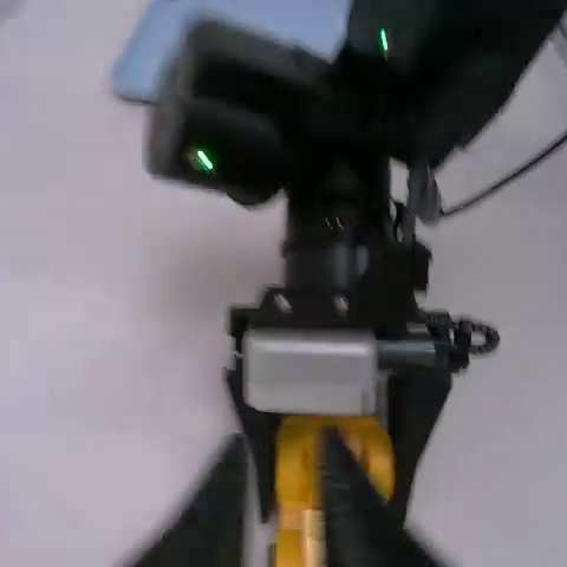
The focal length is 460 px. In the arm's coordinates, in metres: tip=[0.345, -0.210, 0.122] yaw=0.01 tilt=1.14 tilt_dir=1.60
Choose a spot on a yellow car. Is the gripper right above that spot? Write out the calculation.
Yellow car: pixel (298, 455)
Spot straight below the gripper: (298, 558)
Error right in the picture ≈ 0.000 m
Error up in the picture ≈ 0.043 m
Picture right, in the arm's axes = (cos(yaw), sin(yaw)) = (cos(0.01), sin(0.01)) = (1.000, 0.010)
Picture up, in the arm's axes = (-sin(yaw), cos(yaw)) = (-0.010, 1.000)
Move = error right × picture right + error up × picture up = 0.000 × (1.000, 0.010) + 0.043 × (-0.010, 1.000) = (0.000, 0.043) m
New position = tip + move = (0.345, -0.210) + (0.000, 0.043) = (0.345, -0.167) m
Distance to move = √(0.000² + 0.043²) = 0.043 m
Lined up (within 0.02 m)? 0.043 ≥ 0.02, so no
